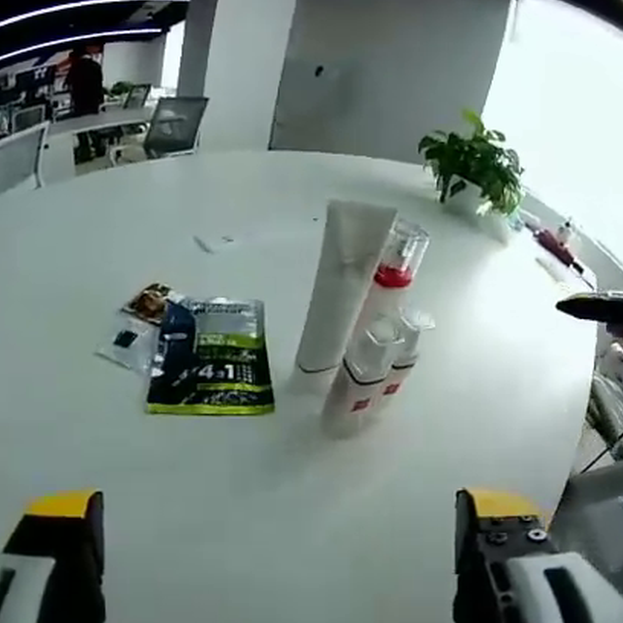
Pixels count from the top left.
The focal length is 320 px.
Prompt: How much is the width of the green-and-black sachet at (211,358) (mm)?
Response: 118mm.

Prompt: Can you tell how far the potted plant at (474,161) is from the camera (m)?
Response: 0.709m.

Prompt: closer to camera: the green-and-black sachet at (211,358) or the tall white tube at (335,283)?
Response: The tall white tube.

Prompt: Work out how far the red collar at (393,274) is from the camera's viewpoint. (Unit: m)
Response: 0.245m.

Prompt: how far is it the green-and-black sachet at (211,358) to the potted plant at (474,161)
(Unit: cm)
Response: 94.0cm.

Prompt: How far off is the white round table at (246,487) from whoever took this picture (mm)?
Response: 238mm.

